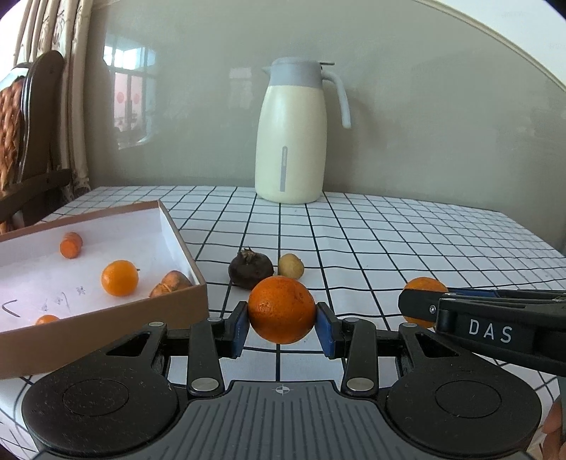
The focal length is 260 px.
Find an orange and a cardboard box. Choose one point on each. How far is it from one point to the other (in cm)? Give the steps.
Orange: at (282, 310), depth: about 12.7 cm
Cardboard box: at (144, 243), depth: about 30.4 cm
Gap in the image plane: about 17.9 cm
Depth gap = 30.4 - 12.7 = 17.7 cm
Total distance = sqrt(gap in the image plane^2 + depth gap^2) = sqrt(17.9^2 + 17.7^2) = 25.2 cm
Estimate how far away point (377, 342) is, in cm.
8.9
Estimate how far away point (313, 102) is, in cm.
41.1
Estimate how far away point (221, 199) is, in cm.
48.2
